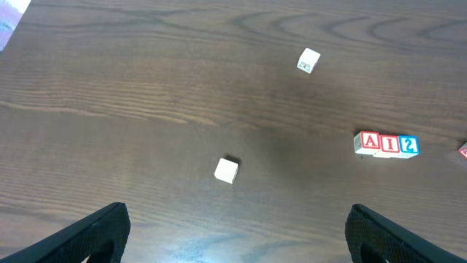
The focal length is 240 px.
**what is distance between the numbered block at pixel column 390, row 150 and the cube at pixel column 309, row 58
(Unit: inches) No need to be exact. Number only.**
8

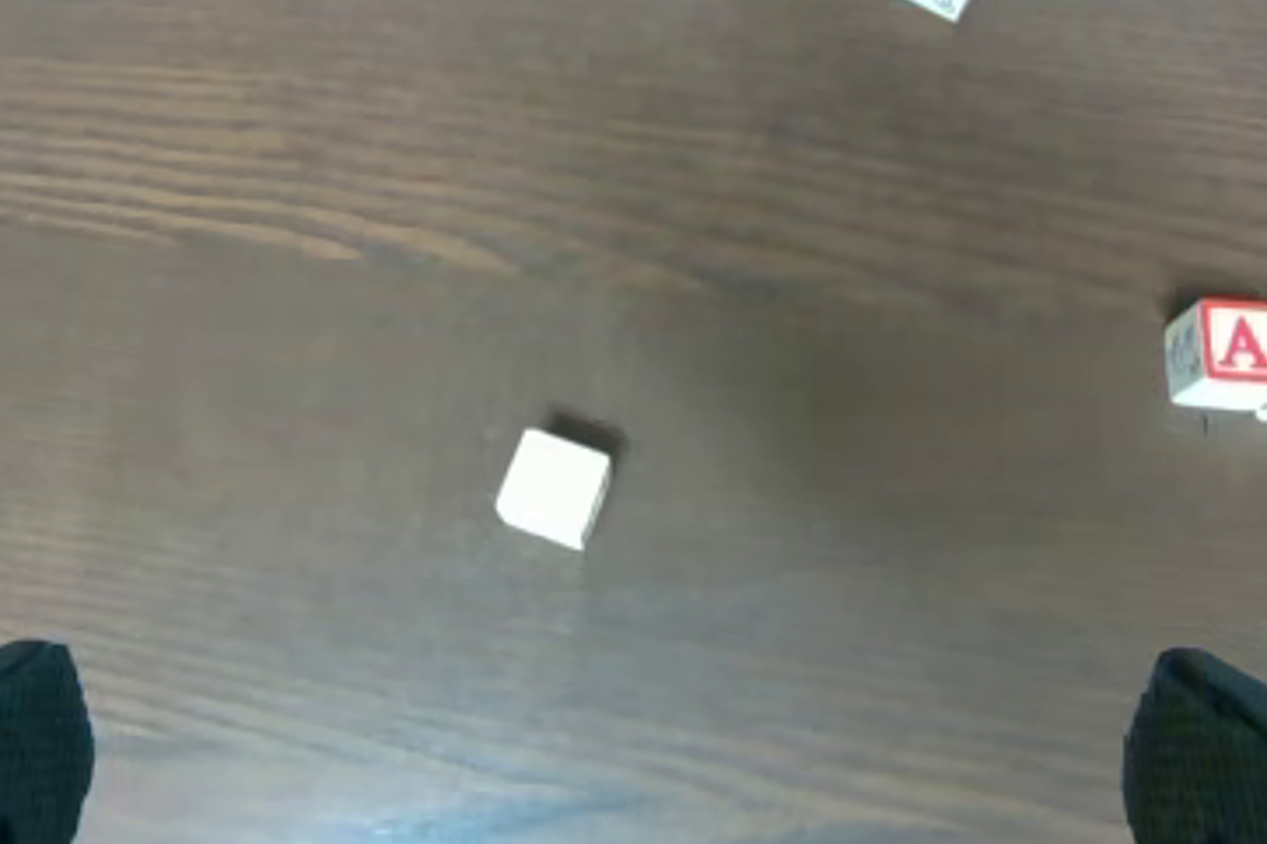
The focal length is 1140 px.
**what is distance between the cube at pixel column 1230, row 369 and the pale block at pixel column 561, row 474
(Unit: inches) No need to be exact. Number only.**
9

